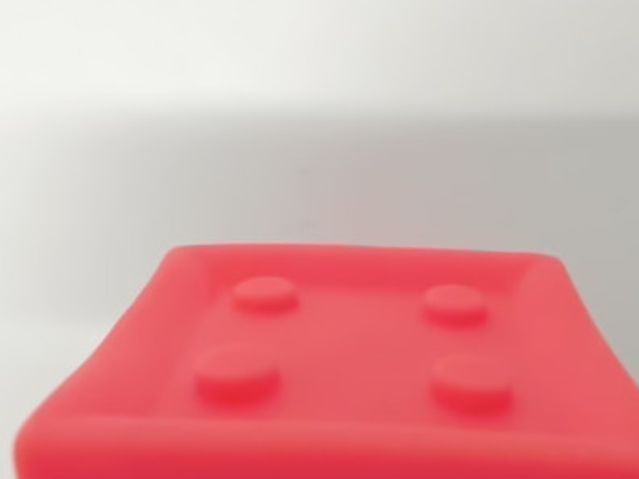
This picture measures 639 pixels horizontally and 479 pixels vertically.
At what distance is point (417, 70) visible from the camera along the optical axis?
15.8 centimetres

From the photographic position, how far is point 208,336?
86mm

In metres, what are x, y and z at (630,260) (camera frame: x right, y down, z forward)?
(0.063, 0.004, 0.164)

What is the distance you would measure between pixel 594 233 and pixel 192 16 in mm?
89

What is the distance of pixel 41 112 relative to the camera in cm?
16.5

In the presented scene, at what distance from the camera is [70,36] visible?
0.161 m

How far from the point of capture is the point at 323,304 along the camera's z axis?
0.094 meters

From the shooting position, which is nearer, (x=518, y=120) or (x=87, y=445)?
(x=87, y=445)

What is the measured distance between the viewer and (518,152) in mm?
160

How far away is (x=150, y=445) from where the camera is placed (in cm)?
6.9

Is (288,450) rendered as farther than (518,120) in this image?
No

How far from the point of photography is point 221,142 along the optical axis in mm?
164

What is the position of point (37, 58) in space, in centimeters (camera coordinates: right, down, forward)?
(-5.4, -3.4, 16.2)

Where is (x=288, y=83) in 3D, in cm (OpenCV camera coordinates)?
(-0.6, -3.0, 16.0)

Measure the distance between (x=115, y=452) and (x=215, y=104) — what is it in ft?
0.338

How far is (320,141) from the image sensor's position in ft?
0.532

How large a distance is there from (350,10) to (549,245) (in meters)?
0.061

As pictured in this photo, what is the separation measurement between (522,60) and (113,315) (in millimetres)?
98

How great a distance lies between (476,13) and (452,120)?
20mm

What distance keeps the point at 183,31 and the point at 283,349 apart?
9.4cm
